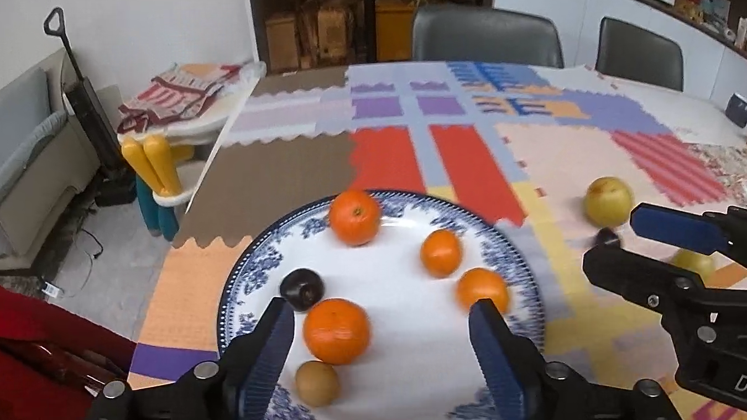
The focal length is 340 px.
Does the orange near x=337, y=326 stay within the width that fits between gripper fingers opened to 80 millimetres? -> Yes
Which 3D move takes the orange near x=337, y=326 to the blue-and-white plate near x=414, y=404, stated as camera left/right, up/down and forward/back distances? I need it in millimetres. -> right: 42, then down: 46, then back: 6
